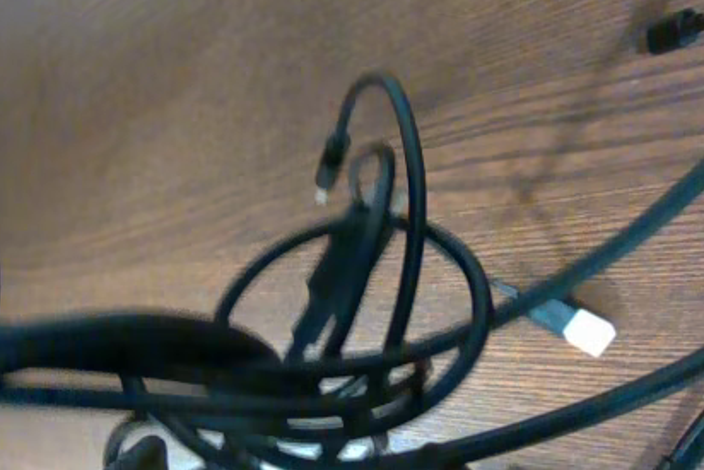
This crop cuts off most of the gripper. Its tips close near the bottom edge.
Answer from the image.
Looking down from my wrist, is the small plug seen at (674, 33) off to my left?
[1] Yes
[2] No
2
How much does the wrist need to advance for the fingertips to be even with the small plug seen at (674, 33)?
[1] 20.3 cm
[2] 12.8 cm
2
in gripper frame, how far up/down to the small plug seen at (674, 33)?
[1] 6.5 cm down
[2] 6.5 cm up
2
